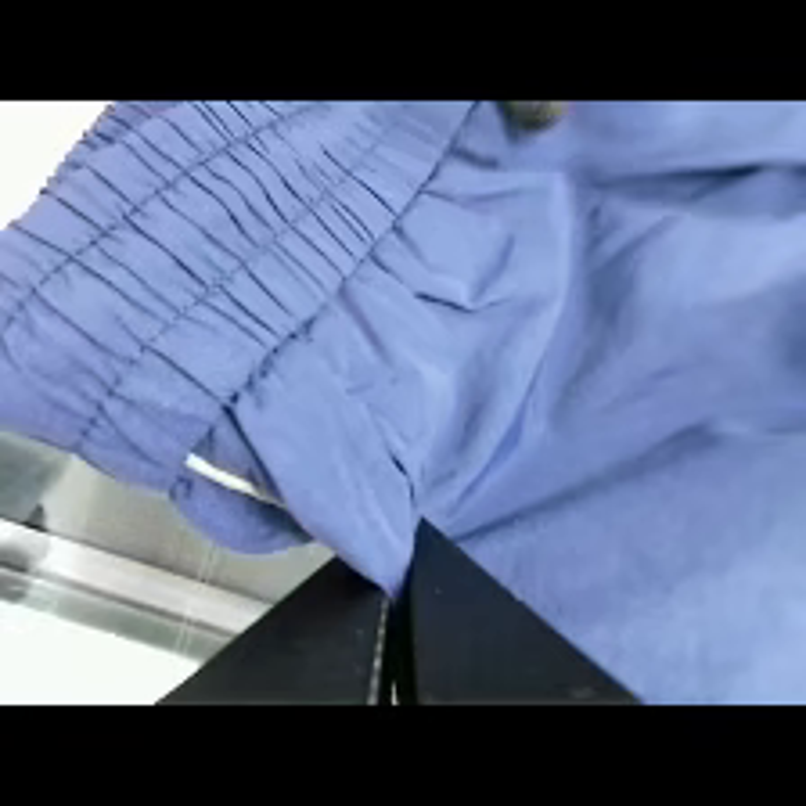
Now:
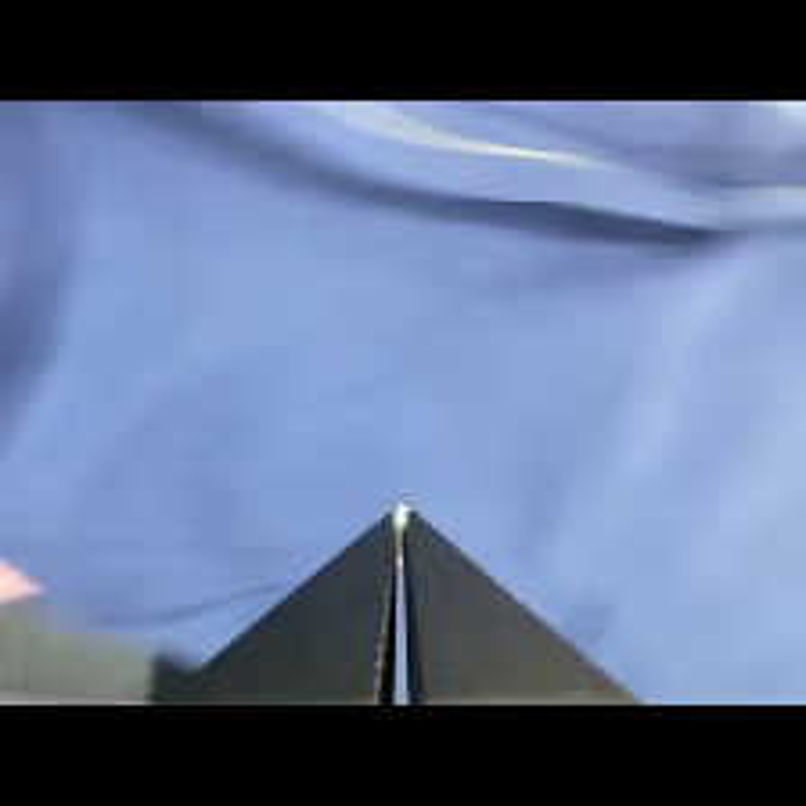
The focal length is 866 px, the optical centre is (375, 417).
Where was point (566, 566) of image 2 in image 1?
out of view
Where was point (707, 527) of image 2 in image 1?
out of view
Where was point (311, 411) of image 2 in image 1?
out of view
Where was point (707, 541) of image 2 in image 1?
out of view
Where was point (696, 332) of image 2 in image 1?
out of view
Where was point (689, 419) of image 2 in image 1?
out of view
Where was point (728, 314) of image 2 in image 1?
out of view
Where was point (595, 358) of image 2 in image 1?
out of view
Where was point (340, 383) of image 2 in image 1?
out of view
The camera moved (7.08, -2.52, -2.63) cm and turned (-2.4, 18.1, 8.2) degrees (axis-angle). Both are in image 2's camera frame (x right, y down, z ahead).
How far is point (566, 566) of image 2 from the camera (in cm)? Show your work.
In image 1: out of view, so can't triangulate
Depth by eye ~ 34.8 cm
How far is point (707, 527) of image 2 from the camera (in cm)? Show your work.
In image 1: out of view, so can't triangulate
Depth by eye ~ 36.2 cm
